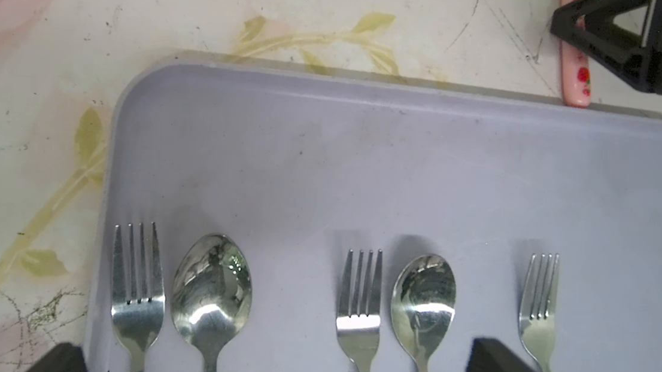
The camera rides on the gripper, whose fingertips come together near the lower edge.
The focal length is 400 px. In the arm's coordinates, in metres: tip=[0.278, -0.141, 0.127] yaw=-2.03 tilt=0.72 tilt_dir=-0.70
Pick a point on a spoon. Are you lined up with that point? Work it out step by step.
Spoon: at (210, 281)
Going straight down, the gripper lands at: (236, 304)
Error right in the image ≈ -0.012 m
Error up in the image ≈ 0.011 m
Image right, in the arm's axes = (cos(yaw), sin(yaw)) = (cos(-2.03), sin(-2.03)) = (-0.443, -0.896)
Image up, in the arm's axes = (-sin(yaw), cos(yaw)) = (0.896, -0.443)
Move = error right · image right + error up · image up = -0.012 · (-0.443, -0.896) + 0.011 · (0.896, -0.443) = (0.015, 0.006) m
New position = tip + move = (0.278, -0.141) + (0.015, 0.006) = (0.293, -0.135) m
Length of the move = √(0.015² + 0.006²) = 0.016 m
Lined up (within 0.02 m)? 0.016 < 0.02, so yes
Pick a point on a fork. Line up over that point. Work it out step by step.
Fork: at (358, 303)
Going straight down, the gripper lands at: (236, 304)
Error right in the image ≈ 0.066 m
Error up in the image ≈ -0.003 m
Image right, in the arm's axes = (cos(yaw), sin(yaw)) = (cos(-2.03), sin(-2.03)) = (-0.443, -0.896)
Image up, in the arm's axes = (-sin(yaw), cos(yaw)) = (0.896, -0.443)
Move = error right · image right + error up · image up = 0.066 · (-0.443, -0.896) + (-0.003) · (0.896, -0.443) = (-0.032, -0.058) m
New position = tip + move = (0.278, -0.141) + (-0.032, -0.058) = (0.246, -0.199) m
Length of the move = √((-0.032)² + (-0.058)²) = 0.066 m
Lined up before moving (within 0.02 m)? 0.066 ≥ 0.02, so no
